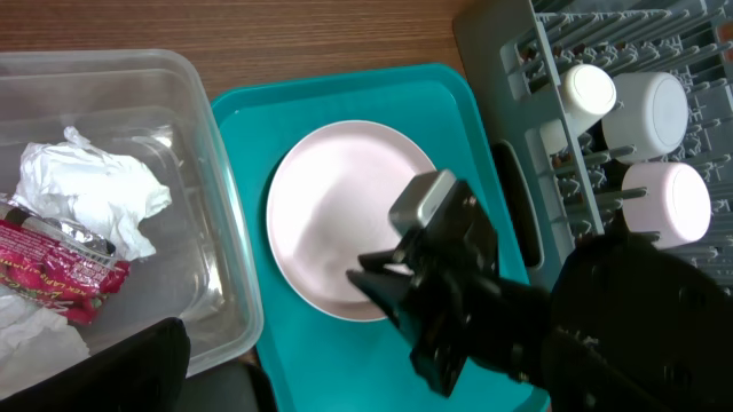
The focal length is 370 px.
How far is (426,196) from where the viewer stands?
0.651 feet

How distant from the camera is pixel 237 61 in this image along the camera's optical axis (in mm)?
339

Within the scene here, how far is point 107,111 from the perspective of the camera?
262 millimetres

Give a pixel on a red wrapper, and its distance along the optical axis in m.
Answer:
(52, 269), 0.228 m

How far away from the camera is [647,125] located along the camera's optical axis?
427 millimetres

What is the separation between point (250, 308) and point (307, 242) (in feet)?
0.392

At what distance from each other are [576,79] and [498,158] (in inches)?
4.50

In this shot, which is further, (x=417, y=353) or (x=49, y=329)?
(x=49, y=329)

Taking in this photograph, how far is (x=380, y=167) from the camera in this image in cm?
37.5

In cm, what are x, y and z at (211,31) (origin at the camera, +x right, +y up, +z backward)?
(-14.1, 15.9, -33.3)

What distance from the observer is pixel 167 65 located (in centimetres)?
22.4

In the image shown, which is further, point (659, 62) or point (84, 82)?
point (659, 62)

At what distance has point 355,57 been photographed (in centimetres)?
39.1

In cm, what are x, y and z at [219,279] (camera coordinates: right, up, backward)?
(-12.2, -5.9, -30.3)

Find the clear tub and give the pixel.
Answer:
(218, 263)

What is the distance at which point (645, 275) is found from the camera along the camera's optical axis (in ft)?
0.445

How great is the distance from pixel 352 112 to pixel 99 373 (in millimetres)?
339

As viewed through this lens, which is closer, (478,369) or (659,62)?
(478,369)

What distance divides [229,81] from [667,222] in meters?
0.500
